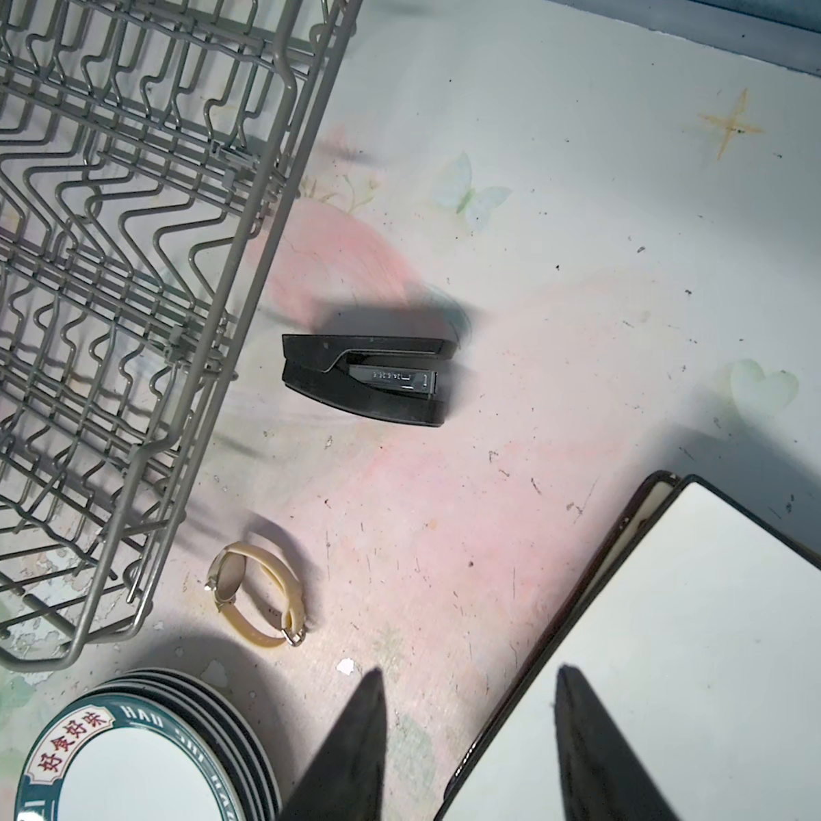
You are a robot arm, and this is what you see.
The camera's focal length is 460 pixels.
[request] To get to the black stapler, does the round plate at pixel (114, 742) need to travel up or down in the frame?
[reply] up
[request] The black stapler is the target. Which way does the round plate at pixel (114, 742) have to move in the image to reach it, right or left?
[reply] right
